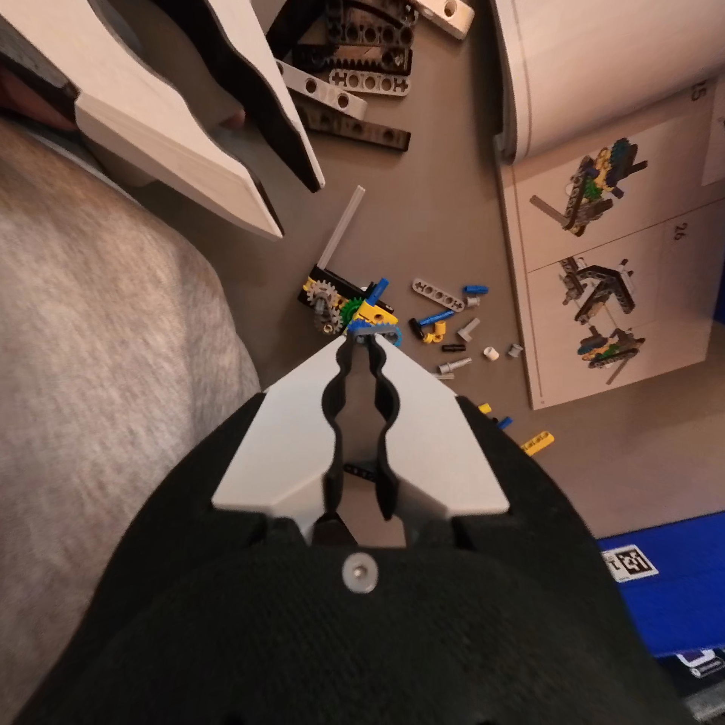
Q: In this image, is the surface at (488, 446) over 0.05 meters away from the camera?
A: Yep.
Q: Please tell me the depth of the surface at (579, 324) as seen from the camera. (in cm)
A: 21.3 centimeters.
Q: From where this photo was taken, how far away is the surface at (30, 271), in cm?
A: I'd estimate 9.4 centimeters.
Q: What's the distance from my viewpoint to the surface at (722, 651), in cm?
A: The depth is 28.0 centimeters.
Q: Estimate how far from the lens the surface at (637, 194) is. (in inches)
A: It's roughly 6.8 inches from the lens.
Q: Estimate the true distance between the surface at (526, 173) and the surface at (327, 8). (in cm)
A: 12.1 centimeters
